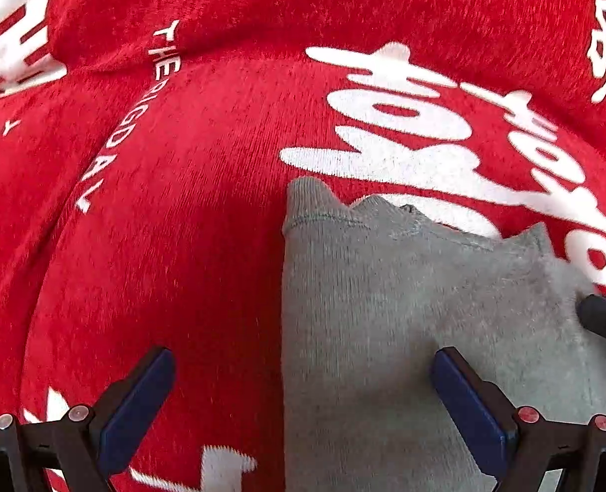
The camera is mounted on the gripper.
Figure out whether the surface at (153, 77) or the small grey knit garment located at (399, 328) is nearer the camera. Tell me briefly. The small grey knit garment located at (399, 328), I think.
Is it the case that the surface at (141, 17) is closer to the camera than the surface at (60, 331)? No
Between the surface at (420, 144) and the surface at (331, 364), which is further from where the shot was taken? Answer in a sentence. The surface at (420, 144) is further.
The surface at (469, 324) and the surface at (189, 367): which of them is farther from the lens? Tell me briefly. The surface at (189, 367).
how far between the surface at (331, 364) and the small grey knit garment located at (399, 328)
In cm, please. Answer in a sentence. That's roughly 3.0 cm.
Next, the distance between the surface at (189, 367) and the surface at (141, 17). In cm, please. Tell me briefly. Roughly 34.5 cm in a straight line.
